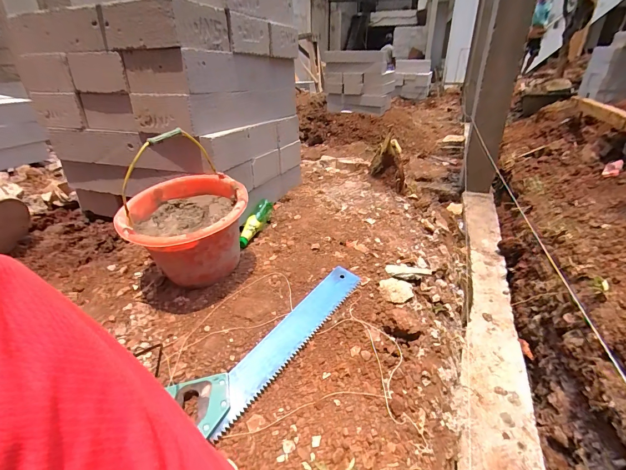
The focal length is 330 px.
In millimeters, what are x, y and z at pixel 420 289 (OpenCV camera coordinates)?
(269, 135, 811)

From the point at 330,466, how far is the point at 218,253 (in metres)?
0.47

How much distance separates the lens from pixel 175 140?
2.652 ft

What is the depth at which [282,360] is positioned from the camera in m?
0.63

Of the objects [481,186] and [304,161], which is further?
[304,161]

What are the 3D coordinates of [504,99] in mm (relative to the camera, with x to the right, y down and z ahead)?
(1109, -787, 1888)

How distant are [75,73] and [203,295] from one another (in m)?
0.72

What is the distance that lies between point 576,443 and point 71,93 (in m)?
1.62

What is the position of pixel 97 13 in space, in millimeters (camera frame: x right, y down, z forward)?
(-510, -526, 773)

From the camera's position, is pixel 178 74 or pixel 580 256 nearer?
pixel 178 74

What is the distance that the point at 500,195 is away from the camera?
84.95 inches

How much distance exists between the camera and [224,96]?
901 millimetres

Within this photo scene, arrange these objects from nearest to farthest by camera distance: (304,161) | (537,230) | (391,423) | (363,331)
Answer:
(391,423) → (363,331) → (537,230) → (304,161)

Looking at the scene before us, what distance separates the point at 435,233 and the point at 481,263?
0.43m

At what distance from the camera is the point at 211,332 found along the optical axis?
2.269 feet

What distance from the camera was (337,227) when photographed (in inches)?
38.80

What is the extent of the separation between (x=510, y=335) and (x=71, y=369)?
1.18 metres

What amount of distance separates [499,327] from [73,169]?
1.46 metres

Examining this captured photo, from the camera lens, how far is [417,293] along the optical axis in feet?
2.62

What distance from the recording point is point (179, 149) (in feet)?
2.72

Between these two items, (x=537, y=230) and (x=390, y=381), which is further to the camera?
(x=537, y=230)

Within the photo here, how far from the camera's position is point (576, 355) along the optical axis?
0.86 m

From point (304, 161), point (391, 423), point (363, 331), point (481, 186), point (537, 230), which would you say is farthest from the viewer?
point (304, 161)
